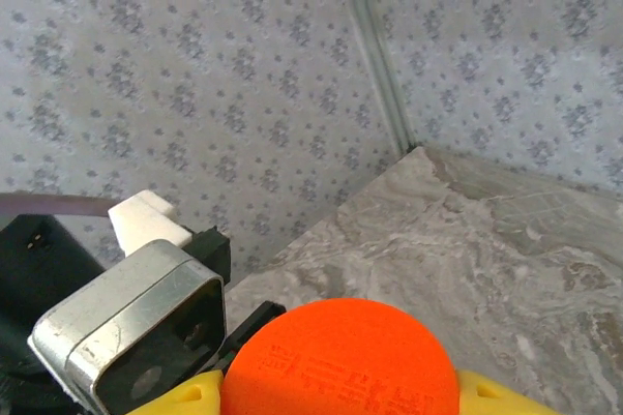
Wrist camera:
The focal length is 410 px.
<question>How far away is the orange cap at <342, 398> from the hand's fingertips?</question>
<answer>1.4cm</answer>
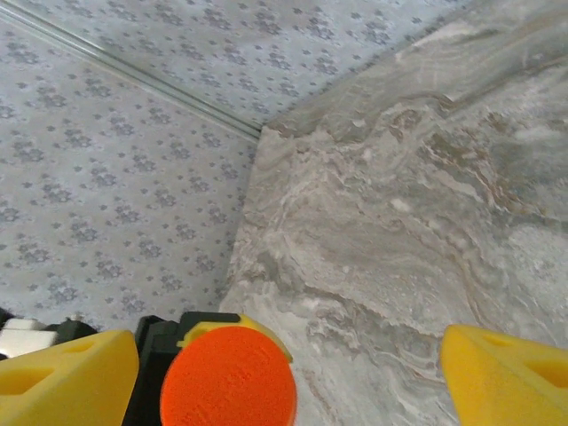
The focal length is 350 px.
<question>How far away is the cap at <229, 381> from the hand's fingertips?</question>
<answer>5.2cm</answer>
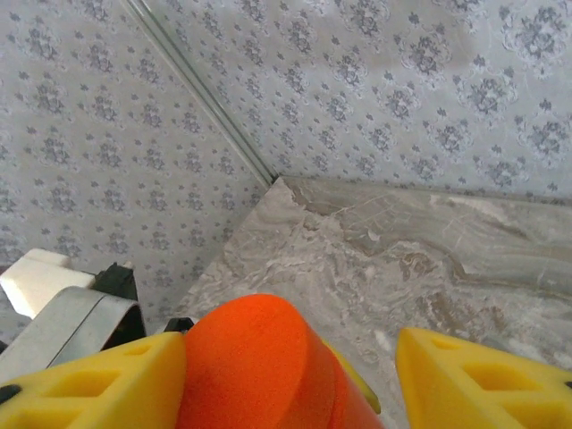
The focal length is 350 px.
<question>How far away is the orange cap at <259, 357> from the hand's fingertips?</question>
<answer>1.2cm</answer>
